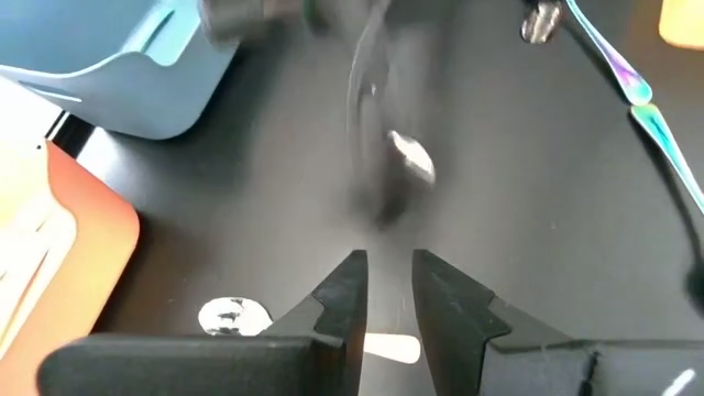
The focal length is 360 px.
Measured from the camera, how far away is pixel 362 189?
1.064ft

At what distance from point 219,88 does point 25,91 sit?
263mm

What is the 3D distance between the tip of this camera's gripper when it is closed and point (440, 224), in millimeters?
200

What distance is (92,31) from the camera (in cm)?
40.9

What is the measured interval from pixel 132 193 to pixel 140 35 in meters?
0.22

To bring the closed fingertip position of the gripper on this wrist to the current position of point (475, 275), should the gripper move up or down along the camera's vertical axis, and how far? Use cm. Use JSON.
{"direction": "down", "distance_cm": 3.9}

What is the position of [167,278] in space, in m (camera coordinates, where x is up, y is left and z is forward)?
(-0.070, 0.169, 0.319)

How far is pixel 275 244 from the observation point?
0.32 metres

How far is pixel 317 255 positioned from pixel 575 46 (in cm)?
32.5

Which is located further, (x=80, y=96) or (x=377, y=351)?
(x=80, y=96)

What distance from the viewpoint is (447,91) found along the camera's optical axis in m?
0.35

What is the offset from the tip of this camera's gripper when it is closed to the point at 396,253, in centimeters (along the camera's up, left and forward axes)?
(-2.4, -2.4, 18.7)

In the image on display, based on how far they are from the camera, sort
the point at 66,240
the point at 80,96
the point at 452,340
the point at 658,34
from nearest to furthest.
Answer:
the point at 452,340 → the point at 66,240 → the point at 80,96 → the point at 658,34

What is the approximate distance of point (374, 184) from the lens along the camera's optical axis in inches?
12.77

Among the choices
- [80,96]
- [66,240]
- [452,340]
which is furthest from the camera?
[80,96]

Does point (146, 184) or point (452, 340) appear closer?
point (452, 340)

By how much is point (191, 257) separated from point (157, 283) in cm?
3.7

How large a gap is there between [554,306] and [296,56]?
353 millimetres

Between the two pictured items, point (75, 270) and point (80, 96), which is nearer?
point (75, 270)

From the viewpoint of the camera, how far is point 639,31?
34.6cm

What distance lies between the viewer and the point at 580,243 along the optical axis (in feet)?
0.91

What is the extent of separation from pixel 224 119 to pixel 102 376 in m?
0.38

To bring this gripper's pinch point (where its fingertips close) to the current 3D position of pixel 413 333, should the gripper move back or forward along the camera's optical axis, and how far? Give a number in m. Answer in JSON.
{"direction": "forward", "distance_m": 0.161}

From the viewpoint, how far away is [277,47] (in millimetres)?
412

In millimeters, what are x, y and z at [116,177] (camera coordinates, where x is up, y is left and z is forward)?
(26, 254, 375)

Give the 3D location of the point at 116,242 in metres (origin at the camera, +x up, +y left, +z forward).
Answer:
(-0.035, 0.203, 0.300)

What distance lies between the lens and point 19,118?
1.398 ft
